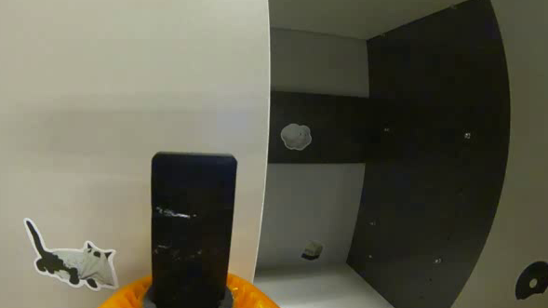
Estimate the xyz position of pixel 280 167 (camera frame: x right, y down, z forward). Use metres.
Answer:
(0.011, 0.023, 0.460)

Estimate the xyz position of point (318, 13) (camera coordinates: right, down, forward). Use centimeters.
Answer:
(7.3, -21.0, 36.2)

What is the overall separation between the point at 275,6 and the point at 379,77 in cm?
20.8

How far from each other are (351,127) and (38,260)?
0.45 metres

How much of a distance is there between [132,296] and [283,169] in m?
0.37

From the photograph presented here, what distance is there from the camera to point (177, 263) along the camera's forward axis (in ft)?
0.34

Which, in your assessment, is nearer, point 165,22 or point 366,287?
point 165,22

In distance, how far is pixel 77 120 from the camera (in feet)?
0.38

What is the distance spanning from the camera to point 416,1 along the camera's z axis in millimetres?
283

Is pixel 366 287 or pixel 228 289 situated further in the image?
pixel 366 287

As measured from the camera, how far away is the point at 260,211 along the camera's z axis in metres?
0.15

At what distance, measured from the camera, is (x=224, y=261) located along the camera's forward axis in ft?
0.36

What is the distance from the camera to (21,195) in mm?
112

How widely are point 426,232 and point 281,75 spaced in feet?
1.08

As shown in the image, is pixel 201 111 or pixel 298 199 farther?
pixel 298 199

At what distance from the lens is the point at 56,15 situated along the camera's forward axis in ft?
0.34

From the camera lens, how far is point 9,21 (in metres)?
0.10

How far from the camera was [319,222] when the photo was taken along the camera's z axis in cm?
48.2

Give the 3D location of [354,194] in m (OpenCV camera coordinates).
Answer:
(0.139, 0.078, 0.493)

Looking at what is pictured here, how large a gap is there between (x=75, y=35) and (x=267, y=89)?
10.0cm

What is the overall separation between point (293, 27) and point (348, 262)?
1.539 feet
